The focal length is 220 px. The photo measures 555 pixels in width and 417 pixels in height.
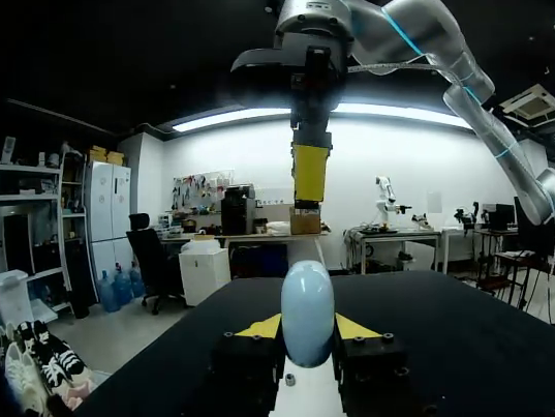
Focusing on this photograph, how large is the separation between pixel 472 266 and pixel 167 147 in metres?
5.858

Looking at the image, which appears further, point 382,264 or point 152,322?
point 382,264

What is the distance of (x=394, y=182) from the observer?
2882mm

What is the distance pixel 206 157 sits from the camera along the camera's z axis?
347.3 cm

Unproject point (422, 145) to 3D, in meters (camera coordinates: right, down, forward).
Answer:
(2.256, -1.097, 2.846)

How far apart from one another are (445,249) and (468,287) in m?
2.552

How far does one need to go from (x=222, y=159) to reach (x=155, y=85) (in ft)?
6.249

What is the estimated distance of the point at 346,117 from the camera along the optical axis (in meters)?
3.113

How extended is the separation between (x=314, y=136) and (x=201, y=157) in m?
3.694

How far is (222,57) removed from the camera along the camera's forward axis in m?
2.554

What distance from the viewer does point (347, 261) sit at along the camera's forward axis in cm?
294.2

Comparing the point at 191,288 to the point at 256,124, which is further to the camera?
the point at 256,124

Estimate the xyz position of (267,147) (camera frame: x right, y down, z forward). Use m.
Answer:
(-0.177, -0.942, 3.290)

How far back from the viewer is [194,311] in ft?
1.385

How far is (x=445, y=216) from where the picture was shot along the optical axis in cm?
261.9

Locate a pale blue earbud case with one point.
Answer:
(307, 302)

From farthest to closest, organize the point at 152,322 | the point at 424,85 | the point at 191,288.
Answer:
the point at 424,85
the point at 191,288
the point at 152,322

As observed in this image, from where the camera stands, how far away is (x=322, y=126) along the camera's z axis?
0.152 m
